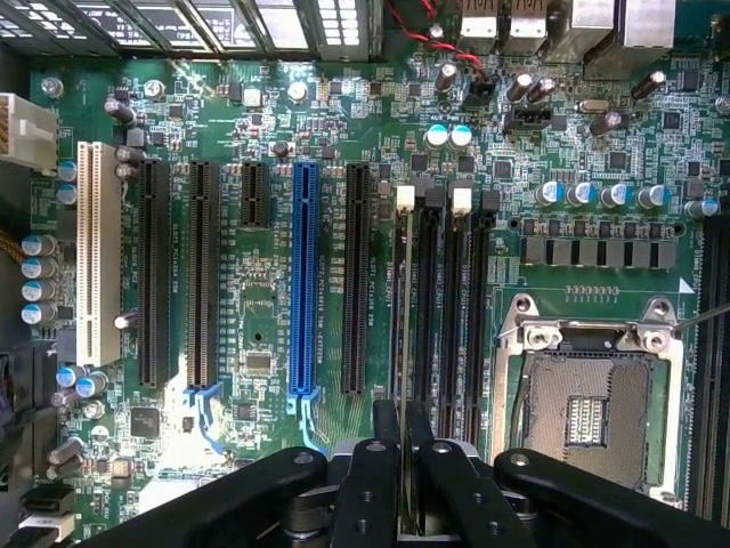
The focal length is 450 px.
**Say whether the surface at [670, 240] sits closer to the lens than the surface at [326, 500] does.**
no

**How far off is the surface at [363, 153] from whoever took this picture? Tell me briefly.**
Estimated at 181 mm.

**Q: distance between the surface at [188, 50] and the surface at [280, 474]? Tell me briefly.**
Somewhere around 164 mm.

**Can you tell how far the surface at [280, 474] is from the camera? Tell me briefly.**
Looks like 94 mm.

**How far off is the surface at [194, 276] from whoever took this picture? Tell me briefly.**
Roughly 179 mm from the viewpoint.

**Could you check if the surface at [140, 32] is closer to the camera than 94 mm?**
no

